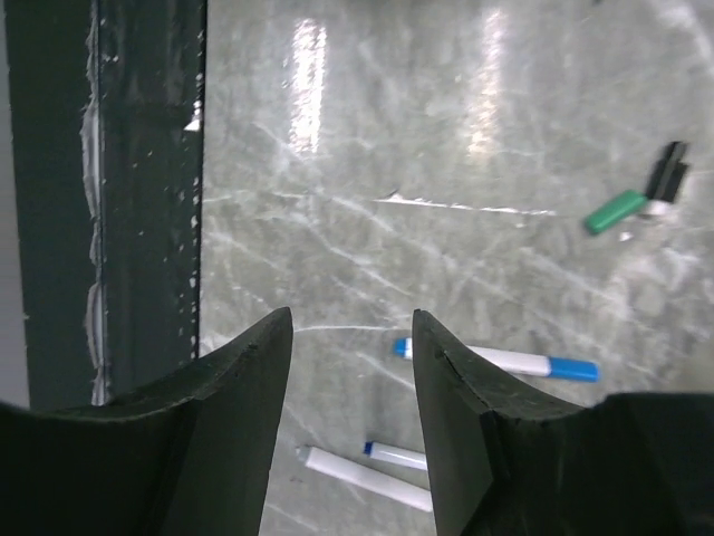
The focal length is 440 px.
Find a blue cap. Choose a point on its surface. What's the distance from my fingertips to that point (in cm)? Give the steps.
Where the fingertips would meet: pixel (349, 320), depth ~ 14.9 cm
Blue cap: pixel (566, 369), depth ~ 26.2 cm
Ahead = object depth - fingertip depth = 26.2 - 14.9 = 11.3 cm
Right of the fingertips ~ 12.6 cm
Down from the fingertips ~ 4.4 cm
Distance = sqrt(ahead**2 + right**2 + down**2) = sqrt(11.3**2 + 12.6**2 + 4.4**2) = 17.5 cm
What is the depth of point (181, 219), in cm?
27.2
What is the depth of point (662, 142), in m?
0.24
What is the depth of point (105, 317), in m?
0.28
